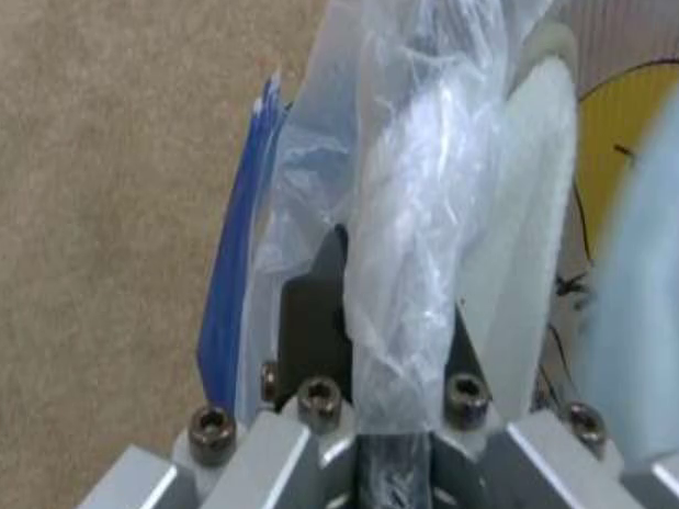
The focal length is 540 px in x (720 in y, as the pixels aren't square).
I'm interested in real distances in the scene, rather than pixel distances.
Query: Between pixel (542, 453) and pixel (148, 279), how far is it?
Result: 37.8 cm
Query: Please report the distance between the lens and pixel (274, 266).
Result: 15.7 cm
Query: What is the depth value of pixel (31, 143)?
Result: 42.5 cm
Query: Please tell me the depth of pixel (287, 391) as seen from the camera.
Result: 10.6 cm
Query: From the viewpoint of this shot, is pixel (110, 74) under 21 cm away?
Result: no
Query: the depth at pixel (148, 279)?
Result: 41.5 cm
